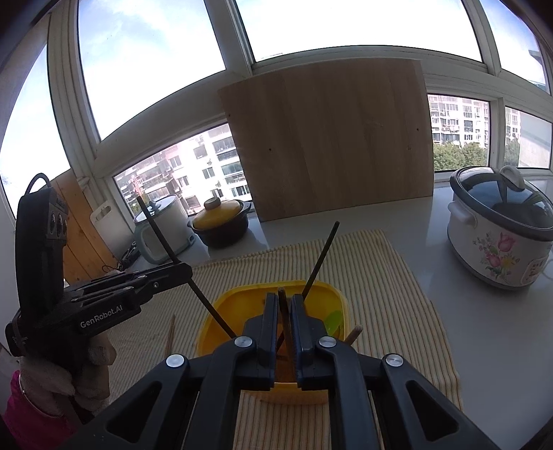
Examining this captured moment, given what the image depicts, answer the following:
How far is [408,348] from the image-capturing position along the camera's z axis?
0.228 m

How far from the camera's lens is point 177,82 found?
0.527 metres

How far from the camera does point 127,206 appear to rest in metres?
0.803

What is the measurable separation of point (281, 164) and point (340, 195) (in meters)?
0.186

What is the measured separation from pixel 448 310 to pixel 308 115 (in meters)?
0.524

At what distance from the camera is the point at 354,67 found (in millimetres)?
424

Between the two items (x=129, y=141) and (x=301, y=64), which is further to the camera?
(x=129, y=141)

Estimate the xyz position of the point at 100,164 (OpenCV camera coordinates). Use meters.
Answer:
(-0.698, -0.253, 0.636)

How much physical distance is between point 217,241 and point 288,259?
221mm

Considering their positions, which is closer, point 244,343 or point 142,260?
point 244,343

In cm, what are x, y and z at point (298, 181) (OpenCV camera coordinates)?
(6.0, -12.0, 59.3)

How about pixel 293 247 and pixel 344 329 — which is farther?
pixel 293 247

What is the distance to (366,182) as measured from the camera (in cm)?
57.0

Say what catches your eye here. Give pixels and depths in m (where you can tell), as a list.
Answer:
- holder (242, 296): 0.244 m
- brown chopstick (285, 314)

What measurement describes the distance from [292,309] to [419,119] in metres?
0.626

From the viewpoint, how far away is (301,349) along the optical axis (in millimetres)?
71

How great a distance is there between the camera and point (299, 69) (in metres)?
0.447

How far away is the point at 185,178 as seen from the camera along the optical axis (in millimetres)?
731
